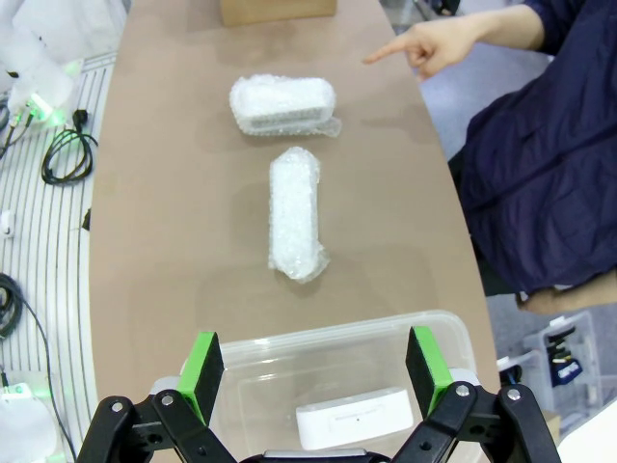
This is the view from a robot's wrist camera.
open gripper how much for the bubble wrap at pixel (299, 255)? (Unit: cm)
5.7 centimeters
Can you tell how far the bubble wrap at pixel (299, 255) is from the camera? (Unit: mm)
410 millimeters
